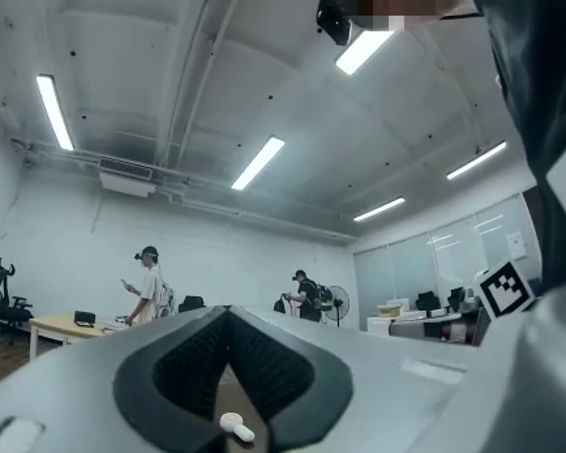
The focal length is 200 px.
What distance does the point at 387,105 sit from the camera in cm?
273.6

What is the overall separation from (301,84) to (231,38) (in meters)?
1.075

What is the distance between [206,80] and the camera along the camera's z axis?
195.5cm

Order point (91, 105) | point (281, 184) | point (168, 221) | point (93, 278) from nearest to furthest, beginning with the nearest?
point (91, 105), point (93, 278), point (168, 221), point (281, 184)

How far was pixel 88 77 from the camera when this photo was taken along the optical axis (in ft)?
4.034

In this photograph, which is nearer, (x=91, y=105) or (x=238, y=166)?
(x=91, y=105)

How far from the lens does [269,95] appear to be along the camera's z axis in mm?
2382

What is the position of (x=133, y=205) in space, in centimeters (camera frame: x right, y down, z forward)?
(-275.4, -36.8, 294.9)

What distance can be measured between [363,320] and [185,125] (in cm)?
636.2

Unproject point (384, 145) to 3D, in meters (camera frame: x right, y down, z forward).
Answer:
(2.035, -1.520, 3.654)

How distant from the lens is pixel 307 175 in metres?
4.384

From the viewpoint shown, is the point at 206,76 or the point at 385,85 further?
the point at 385,85

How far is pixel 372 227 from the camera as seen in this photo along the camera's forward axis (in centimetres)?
576.9

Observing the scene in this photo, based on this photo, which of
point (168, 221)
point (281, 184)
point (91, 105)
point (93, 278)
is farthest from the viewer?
point (281, 184)

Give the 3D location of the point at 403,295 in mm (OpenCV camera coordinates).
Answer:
(3025, 1690, 4668)

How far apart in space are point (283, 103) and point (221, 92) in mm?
903

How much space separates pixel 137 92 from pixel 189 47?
1027mm

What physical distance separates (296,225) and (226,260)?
5.759 ft

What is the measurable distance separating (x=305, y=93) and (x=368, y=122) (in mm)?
1270

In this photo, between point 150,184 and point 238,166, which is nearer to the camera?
point 150,184

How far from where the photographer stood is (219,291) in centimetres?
356.9

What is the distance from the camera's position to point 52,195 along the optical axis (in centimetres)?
194.6

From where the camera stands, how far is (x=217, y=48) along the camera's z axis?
4.830 ft
